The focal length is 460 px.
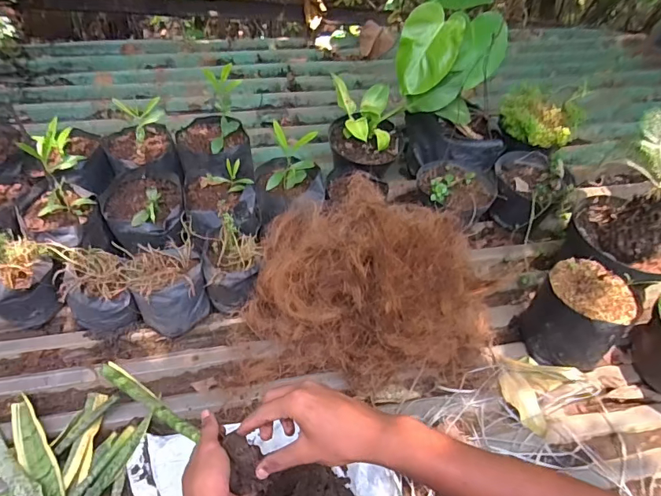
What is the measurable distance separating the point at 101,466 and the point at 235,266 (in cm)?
39.5

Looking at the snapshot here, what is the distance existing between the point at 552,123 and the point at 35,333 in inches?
46.30

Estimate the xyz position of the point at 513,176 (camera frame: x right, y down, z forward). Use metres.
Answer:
(0.413, -0.157, 1.087)

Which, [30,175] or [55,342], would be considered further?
[30,175]

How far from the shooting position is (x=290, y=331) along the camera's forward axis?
789 millimetres

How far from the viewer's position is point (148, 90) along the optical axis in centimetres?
130.8

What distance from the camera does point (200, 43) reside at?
1520 millimetres

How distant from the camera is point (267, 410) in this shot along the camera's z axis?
42.6cm

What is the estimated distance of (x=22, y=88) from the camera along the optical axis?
1.264m

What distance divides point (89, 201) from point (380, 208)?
1.801 ft

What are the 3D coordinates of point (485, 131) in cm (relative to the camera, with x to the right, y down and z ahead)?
(36.4, -26.9, 113.7)

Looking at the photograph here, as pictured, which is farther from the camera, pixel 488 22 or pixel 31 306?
pixel 488 22

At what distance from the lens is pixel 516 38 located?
1.750 m

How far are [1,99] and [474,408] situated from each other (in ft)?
4.513

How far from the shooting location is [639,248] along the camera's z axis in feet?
2.880

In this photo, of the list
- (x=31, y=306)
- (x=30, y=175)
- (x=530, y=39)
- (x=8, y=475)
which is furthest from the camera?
(x=530, y=39)

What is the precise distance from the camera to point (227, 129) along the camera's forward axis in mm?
961

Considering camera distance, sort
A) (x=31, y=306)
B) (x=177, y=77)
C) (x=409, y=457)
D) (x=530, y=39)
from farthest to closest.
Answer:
(x=530, y=39)
(x=177, y=77)
(x=31, y=306)
(x=409, y=457)

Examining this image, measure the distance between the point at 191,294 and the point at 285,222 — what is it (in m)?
0.227

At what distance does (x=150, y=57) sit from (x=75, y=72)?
22.5cm

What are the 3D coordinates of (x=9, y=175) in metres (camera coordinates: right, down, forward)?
(-0.641, -0.141, 0.896)

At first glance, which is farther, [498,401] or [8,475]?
[498,401]

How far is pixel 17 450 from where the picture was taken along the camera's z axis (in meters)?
0.659
